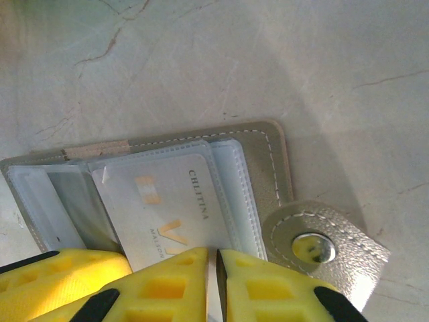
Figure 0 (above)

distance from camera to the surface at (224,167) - 8.3 cm
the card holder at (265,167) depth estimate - 8.1 cm
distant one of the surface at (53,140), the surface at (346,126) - The surface at (53,140)
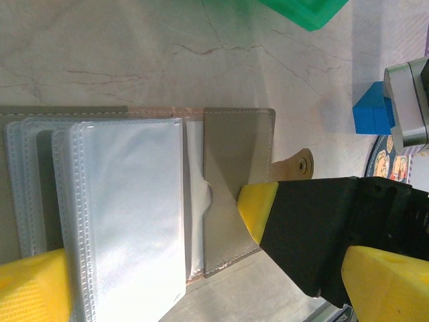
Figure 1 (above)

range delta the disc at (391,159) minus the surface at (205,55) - 22.0 cm
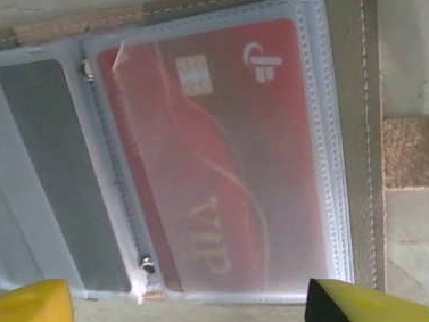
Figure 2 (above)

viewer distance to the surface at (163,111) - 12.6 cm
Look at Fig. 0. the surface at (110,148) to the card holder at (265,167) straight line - 6.7 cm
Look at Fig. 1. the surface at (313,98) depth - 22.2 cm
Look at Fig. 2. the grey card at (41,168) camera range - 14.3 cm
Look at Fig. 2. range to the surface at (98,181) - 14.1 cm
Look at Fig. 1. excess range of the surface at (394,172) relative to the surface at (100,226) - 28.8 cm
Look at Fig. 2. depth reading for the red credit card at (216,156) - 12.9 cm
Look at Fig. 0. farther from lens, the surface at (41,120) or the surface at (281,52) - The surface at (41,120)
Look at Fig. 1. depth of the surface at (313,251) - 12.2 cm
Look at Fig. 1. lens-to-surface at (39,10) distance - 9.6 cm
